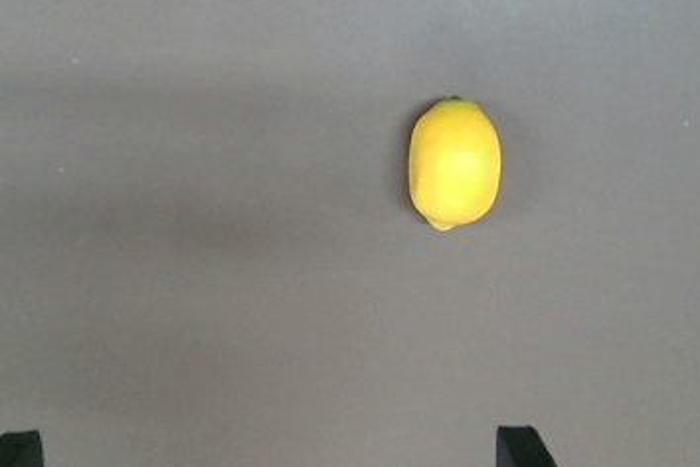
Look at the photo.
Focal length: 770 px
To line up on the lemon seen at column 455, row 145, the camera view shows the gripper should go up.
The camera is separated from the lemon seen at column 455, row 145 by 499 millimeters.
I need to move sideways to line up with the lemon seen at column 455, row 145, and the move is 101 millimeters to the right.
